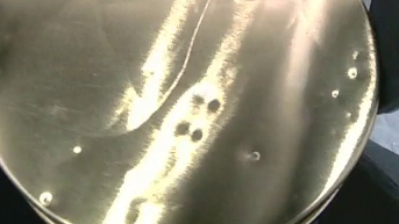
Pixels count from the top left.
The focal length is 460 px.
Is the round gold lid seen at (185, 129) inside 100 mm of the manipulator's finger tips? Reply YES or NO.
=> YES
